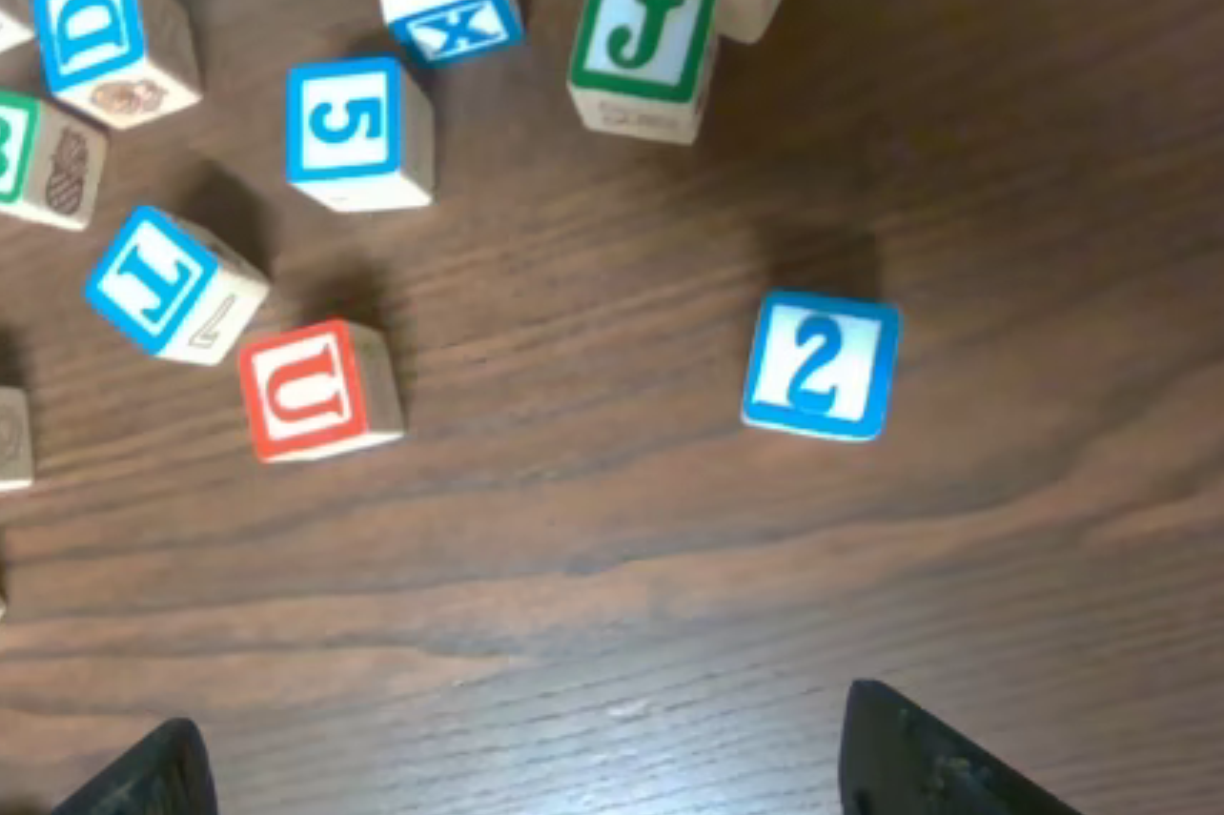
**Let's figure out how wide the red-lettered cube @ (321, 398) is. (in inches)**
1.5 inches or so.

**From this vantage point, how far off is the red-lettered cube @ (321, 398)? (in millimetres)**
232 millimetres, roughly.

